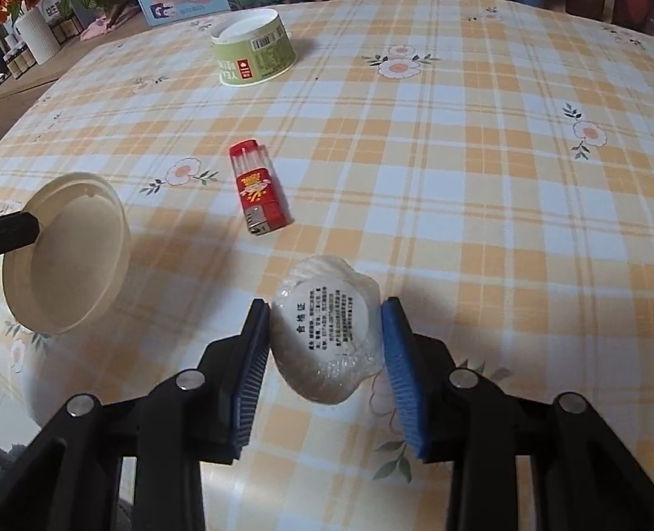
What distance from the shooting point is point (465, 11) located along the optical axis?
0.358m

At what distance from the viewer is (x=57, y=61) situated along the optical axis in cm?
78.0

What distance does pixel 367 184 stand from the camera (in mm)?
231

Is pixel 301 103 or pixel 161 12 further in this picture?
pixel 161 12

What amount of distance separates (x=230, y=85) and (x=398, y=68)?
16.8 cm

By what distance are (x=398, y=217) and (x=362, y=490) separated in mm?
148

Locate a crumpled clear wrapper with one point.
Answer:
[329, 330]

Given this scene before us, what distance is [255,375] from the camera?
0.093 meters

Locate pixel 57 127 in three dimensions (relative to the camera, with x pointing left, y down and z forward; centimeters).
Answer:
(37.5, -17.7, 39.1)

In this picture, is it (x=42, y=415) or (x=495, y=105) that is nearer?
(x=42, y=415)

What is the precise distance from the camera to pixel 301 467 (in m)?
0.151

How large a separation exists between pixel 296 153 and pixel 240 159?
0.136ft

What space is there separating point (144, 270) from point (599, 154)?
33.0 cm

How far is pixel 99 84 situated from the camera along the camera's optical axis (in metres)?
0.436

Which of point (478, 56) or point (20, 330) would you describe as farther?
point (478, 56)

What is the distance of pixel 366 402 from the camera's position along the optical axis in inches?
6.40

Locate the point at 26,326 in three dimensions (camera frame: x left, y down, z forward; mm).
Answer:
(159, 39, 150)

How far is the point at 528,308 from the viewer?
0.169 metres

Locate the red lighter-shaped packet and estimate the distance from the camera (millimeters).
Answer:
[257,191], 230 millimeters
